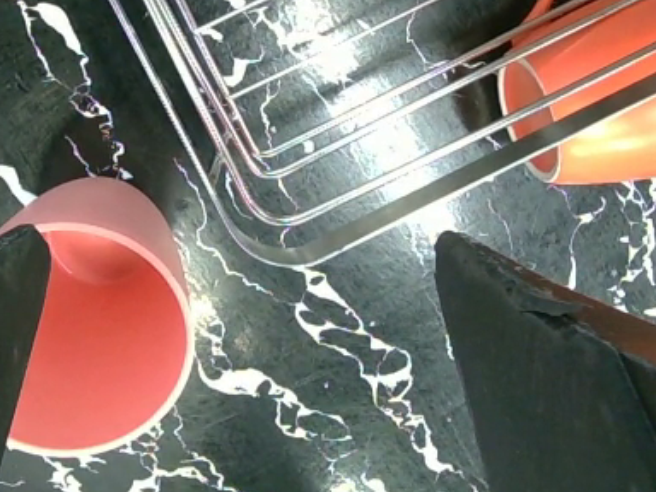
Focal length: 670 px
If the gripper swept sideways toward the smooth pink cup at x=110, y=361, which of its sides, left or right, would the gripper reach last, as seen from the camera?
Answer:
left
If the smooth pink cup at x=110, y=361 switched sides relative to the gripper, would it end up on the camera's right?
Answer:
yes
